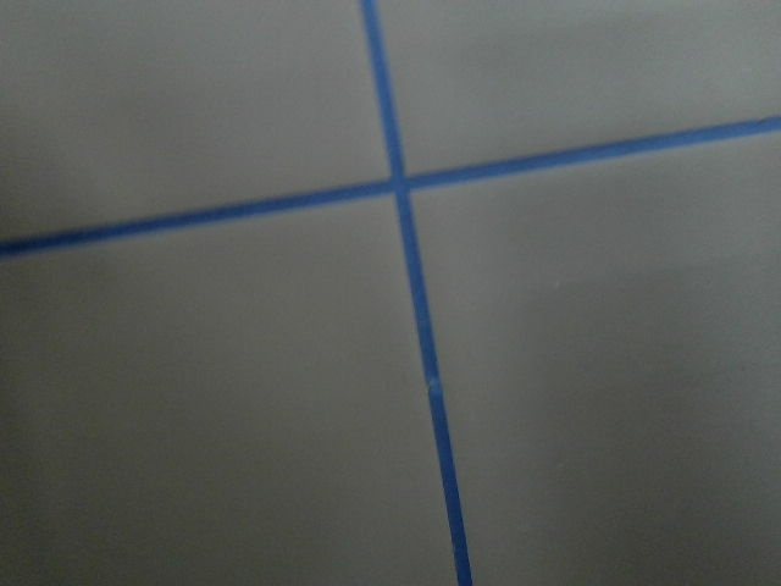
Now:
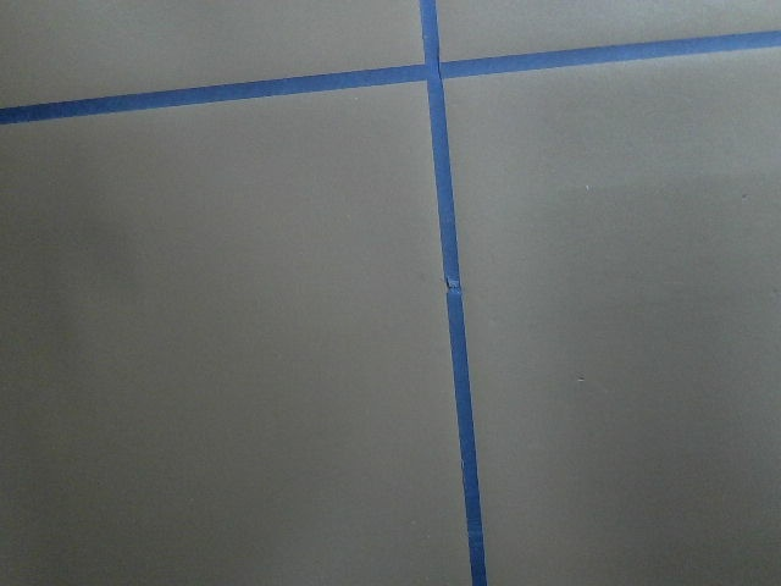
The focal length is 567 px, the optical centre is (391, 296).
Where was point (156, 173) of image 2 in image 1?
[140, 301]
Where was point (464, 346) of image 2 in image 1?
[447, 440]
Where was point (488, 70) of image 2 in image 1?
[452, 180]
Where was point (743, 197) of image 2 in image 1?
[702, 282]
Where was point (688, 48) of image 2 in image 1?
[642, 146]
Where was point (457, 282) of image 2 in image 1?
[436, 382]
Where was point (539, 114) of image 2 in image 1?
[504, 218]
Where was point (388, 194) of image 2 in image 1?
[365, 304]
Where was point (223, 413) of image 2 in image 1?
[223, 520]
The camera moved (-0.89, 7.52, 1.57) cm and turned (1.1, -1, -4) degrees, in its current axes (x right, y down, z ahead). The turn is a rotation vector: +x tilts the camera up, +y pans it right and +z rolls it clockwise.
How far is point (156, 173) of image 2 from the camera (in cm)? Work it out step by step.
Match in image 1: (140, 301)
Lens distortion: small
With the camera's turn undone = (140, 301) rotated by (-1.1, 1, 4) degrees = (152, 295)
Shift in y = 295 - 173 = 122 px
Pixels from centre = 295 - 296 = -1 px
Depth = (focal length * move down - pixels from centre * move ahead) / shift = (567 * 7.52 - (-1) * 1.57) / 122 = (4263.84 - (-1.57)) / 122 = 4265.41 / 122 = 35.0 cm
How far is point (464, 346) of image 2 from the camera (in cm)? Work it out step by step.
Match in image 1: (447, 440)
Lens distortion: small
With the camera's turn undone = (447, 440) rotated by (-1.1, 1, 4) degrees = (447, 456)
Shift in y = 456 - 346 = 110 px
Pixels from centre = 456 - 296 = 160 px
Depth = (focal length * move down - pixels from centre * move ahead) / shift = (567 * 7.52 - 160 * 1.57) / 110 = (4263.84 - 251.2) / 110 = 4012.64 / 110 = 36.5 cm
